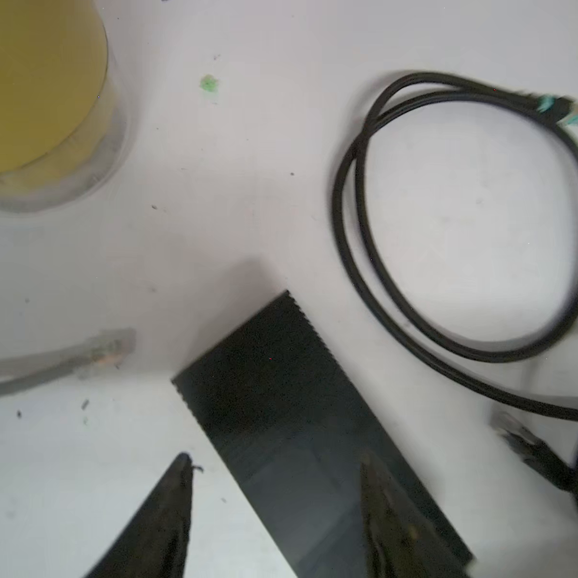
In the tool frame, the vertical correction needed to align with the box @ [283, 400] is 1 in down.
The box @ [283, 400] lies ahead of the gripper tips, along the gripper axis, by 2 in.
